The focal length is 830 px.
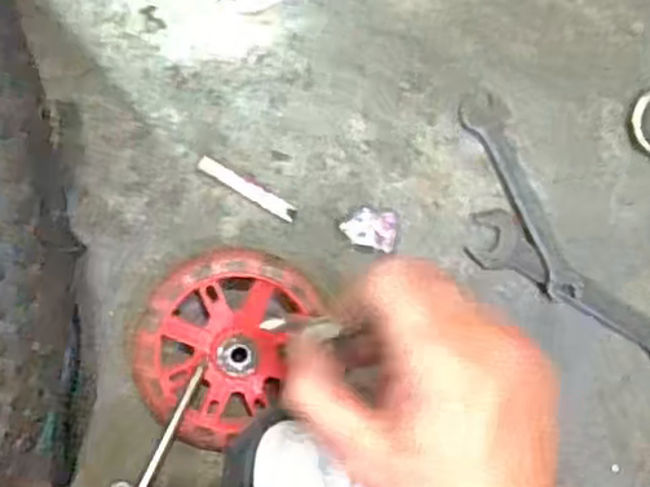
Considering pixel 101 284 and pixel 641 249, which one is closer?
pixel 101 284

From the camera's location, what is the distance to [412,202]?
1.497 ft

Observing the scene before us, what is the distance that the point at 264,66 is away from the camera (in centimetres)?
44.1

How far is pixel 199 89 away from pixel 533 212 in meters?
0.19

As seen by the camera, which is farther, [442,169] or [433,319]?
[442,169]

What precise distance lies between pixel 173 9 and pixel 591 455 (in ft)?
1.09

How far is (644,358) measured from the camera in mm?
480

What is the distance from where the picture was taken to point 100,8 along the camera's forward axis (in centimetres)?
42.7

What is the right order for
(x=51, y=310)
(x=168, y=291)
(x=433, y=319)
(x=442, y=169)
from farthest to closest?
(x=442, y=169) > (x=168, y=291) > (x=433, y=319) > (x=51, y=310)

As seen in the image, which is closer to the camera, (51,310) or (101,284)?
(51,310)

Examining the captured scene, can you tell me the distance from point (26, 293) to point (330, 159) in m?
0.23

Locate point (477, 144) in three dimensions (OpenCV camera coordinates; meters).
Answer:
(0.079, -0.051, 0.460)

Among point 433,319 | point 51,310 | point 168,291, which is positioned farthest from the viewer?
point 168,291

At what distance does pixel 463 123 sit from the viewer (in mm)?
459

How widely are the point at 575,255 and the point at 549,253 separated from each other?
0.60 inches

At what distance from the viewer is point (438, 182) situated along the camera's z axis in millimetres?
458

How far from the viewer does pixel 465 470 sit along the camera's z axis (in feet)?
1.03

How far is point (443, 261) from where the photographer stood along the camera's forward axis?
18.11 inches

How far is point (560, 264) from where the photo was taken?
46.3 cm

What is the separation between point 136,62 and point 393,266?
0.18 meters

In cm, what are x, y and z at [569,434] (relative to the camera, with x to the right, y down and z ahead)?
(14.0, 11.1, 48.4)

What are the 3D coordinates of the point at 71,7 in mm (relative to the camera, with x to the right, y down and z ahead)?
(-126, -116, 422)

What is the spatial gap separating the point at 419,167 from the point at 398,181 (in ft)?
0.04
